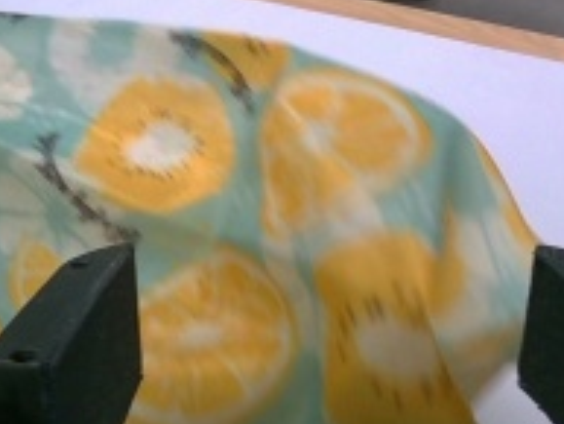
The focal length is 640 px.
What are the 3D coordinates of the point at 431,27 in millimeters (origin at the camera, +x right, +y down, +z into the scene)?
(107, -132, 465)

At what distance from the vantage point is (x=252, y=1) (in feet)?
1.470

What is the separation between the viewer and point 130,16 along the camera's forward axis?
1.389 ft

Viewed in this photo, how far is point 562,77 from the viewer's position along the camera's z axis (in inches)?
15.49

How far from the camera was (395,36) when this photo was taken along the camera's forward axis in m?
0.420

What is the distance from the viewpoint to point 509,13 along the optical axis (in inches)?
73.16

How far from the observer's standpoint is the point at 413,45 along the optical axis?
41.2cm

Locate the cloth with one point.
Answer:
(244,276)

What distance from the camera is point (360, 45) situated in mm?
408

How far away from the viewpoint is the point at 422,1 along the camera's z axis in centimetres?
187.2
